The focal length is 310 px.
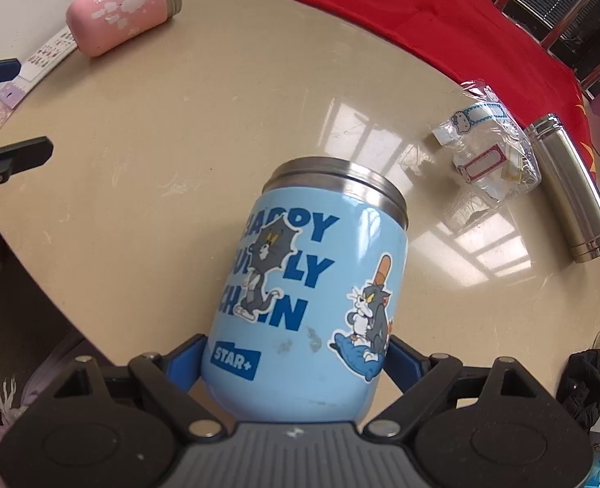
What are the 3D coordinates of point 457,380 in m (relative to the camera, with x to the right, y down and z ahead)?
(0.047, 0.040, 0.075)

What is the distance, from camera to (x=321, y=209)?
0.104 meters

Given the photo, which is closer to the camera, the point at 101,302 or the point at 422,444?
the point at 422,444

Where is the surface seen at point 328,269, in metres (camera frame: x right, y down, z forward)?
(0.009, 0.008, 0.097)

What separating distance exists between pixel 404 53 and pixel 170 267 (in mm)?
314

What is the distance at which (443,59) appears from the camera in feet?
0.914

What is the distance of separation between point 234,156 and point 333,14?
0.782 feet

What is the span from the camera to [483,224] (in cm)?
22.0

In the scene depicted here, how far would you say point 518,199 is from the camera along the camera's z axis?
236mm

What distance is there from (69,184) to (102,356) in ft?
0.440

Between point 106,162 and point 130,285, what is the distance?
0.101 metres

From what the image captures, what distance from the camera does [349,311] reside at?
0.095 meters

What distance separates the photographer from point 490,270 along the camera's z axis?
0.684 ft

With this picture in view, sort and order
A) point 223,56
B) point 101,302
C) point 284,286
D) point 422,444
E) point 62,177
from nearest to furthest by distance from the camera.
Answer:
point 422,444
point 284,286
point 101,302
point 62,177
point 223,56

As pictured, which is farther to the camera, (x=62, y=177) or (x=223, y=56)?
(x=223, y=56)

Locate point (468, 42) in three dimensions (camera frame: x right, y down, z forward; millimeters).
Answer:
(225, -276, 299)

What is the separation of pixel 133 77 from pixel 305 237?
251mm

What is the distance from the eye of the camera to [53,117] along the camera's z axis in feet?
0.664

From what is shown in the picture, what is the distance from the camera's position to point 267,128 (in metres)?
0.218

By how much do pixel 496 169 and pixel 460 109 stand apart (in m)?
0.051

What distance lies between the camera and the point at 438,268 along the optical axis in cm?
20.3

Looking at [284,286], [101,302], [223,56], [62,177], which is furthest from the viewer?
[223,56]

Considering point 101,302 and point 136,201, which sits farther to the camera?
point 136,201
